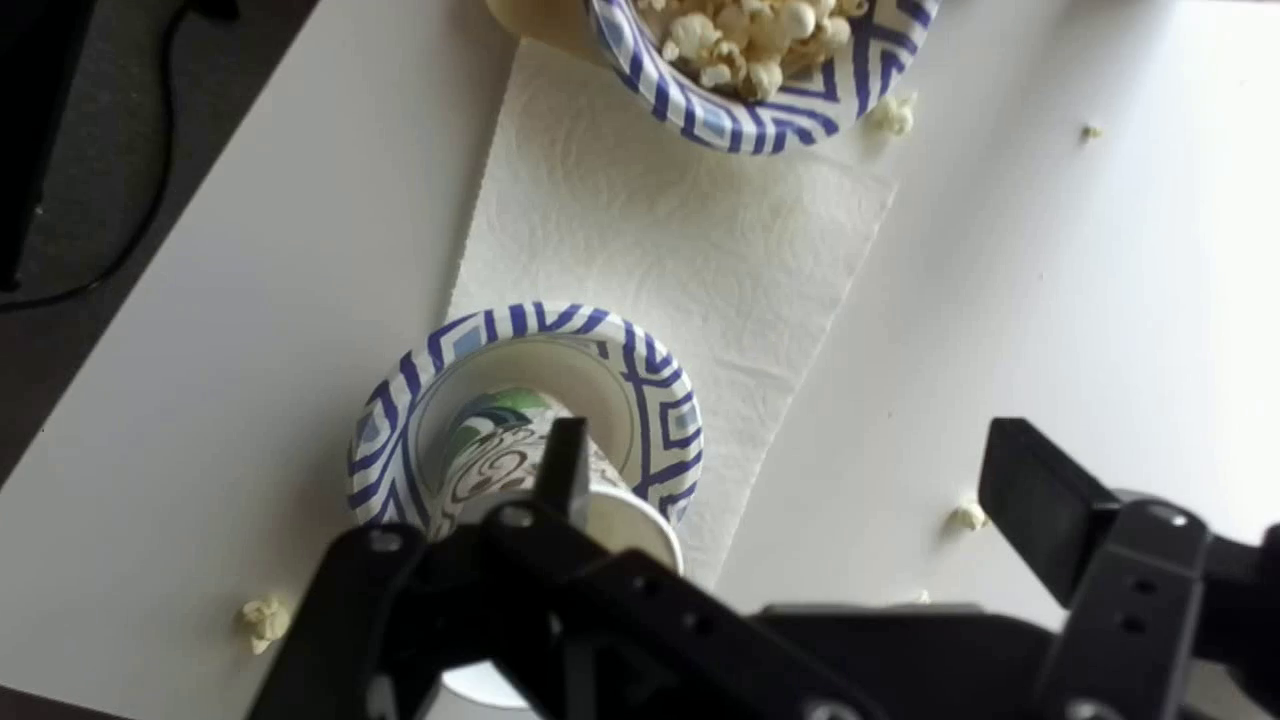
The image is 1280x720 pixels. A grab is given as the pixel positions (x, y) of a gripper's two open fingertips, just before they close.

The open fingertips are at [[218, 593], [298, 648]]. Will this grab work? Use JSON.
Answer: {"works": true}

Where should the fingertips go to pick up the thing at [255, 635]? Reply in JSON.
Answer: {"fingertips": [[215, 611], [297, 629]]}

